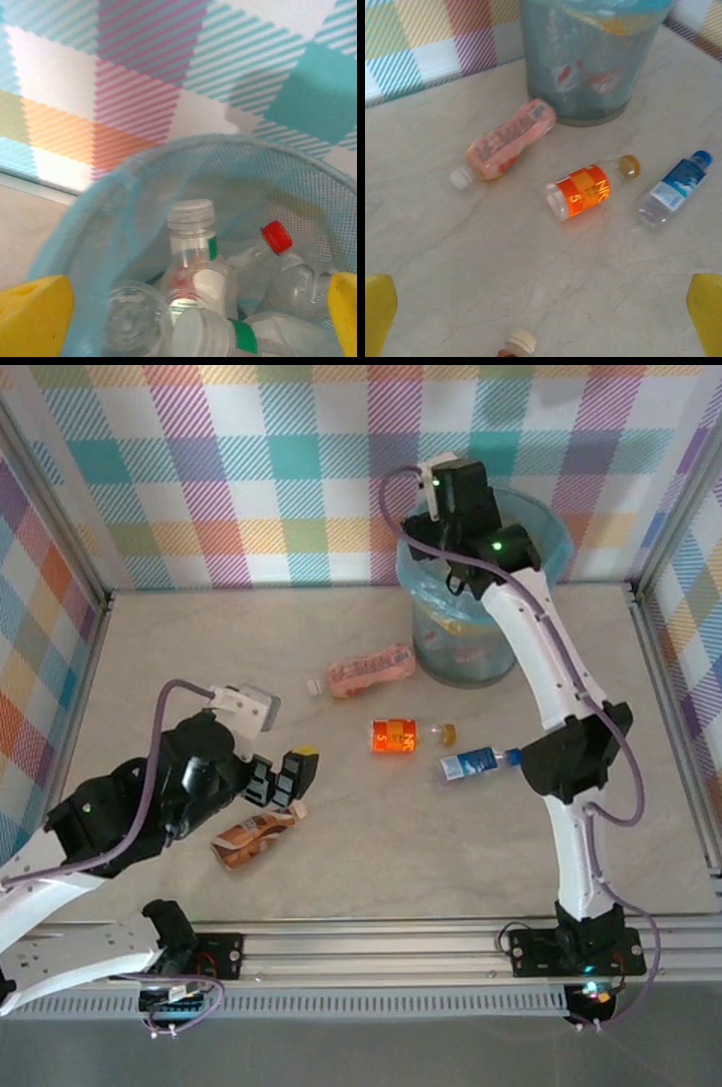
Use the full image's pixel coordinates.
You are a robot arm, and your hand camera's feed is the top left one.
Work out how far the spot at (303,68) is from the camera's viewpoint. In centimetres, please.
24.9

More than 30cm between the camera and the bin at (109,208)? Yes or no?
No

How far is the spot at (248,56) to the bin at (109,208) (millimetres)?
180

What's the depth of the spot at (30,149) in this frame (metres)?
0.424

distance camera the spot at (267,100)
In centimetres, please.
28.1

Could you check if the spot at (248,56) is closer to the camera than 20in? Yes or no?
Yes

